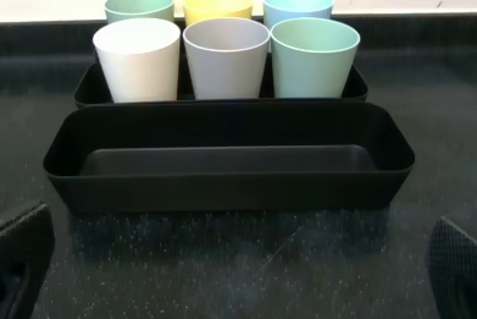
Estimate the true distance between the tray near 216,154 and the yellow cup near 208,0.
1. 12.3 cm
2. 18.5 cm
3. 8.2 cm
2.

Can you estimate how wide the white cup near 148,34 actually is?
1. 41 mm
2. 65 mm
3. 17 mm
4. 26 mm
2.

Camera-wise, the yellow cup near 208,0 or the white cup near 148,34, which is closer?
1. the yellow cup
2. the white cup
2.

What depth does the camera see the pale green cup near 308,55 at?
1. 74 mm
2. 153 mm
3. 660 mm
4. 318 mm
4.

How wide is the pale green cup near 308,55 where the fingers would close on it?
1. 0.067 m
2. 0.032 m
1.

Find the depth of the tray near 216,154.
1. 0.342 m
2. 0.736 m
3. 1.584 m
1.

